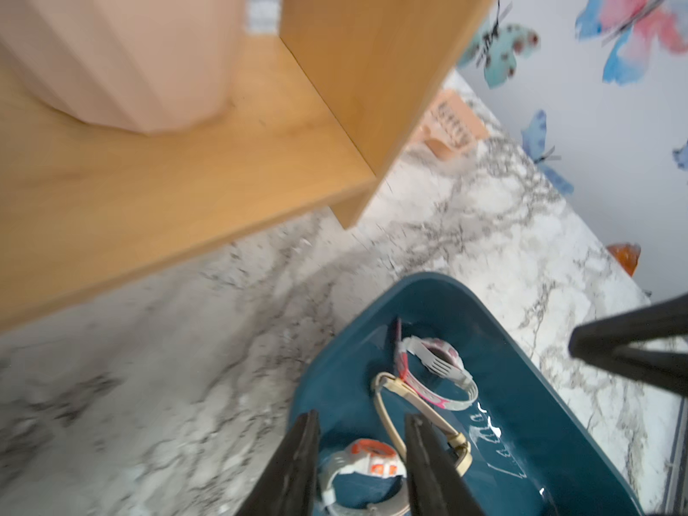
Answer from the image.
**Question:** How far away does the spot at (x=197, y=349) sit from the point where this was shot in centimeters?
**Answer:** The camera is 20.0 cm from the spot at (x=197, y=349).

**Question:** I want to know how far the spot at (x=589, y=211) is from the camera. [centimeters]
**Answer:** Its depth is about 47.1 cm.

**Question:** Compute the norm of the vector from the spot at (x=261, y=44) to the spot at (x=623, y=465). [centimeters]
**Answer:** Around 49.2 cm.

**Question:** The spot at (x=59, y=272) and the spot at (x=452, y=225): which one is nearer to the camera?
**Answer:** The spot at (x=59, y=272), I think.

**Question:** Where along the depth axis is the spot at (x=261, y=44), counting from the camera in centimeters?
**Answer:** Roughly 22.9 cm from the viewpoint.

